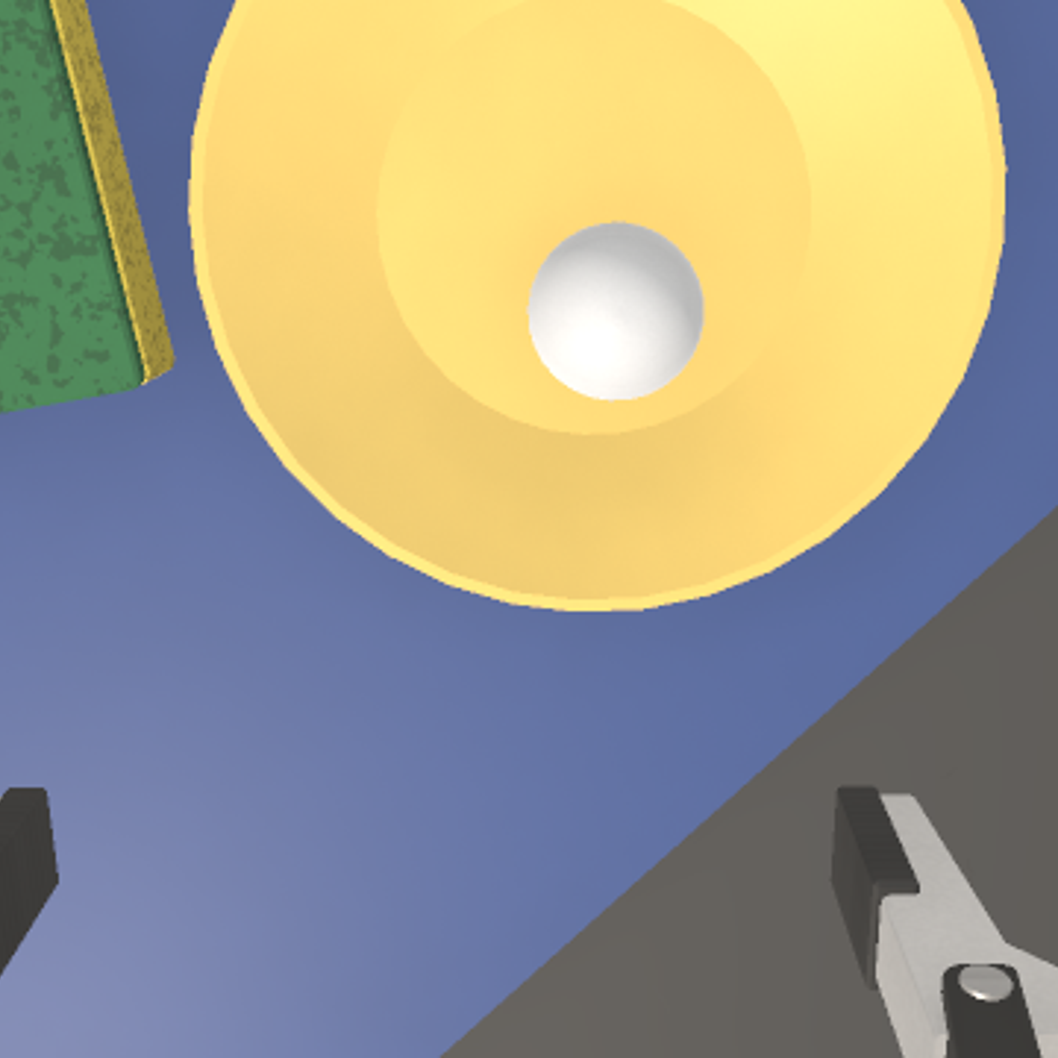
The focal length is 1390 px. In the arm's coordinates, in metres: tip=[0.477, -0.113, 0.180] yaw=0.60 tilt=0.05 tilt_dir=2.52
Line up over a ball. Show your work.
Ball: pixel (615, 310)
Where the gripper would land: (515, 485)
Error right in the picture ≈ 0.023 m
Error up in the picture ≈ 0.046 m
Picture right, in the arm's axes = (cos(yaw), sin(yaw)) = (cos(0.60), sin(0.60)) = (0.825, 0.565)
Picture up, in the arm's axes = (-sin(yaw), cos(yaw)) = (-0.565, 0.825)
Move = error right * picture right + error up * picture up = 0.023 * (0.825, 0.565) + 0.046 * (-0.565, 0.825) = (-0.007, 0.051) m
Target = tip + move = (0.477, -0.113) + (-0.007, 0.051) = (0.470, -0.062) m
Length of the move = sqrt((-0.007)^2 + 0.051^2) = 0.051 m
Lined up before the move (within 0.02 m)? 0.051 >= 0.02, so no
